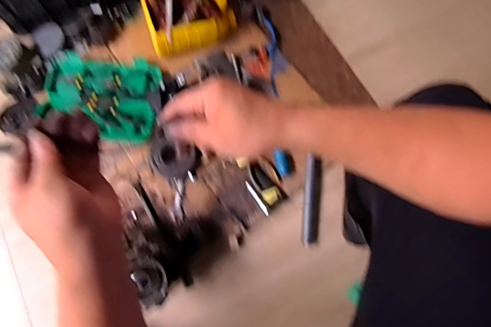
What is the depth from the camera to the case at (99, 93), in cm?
93.9
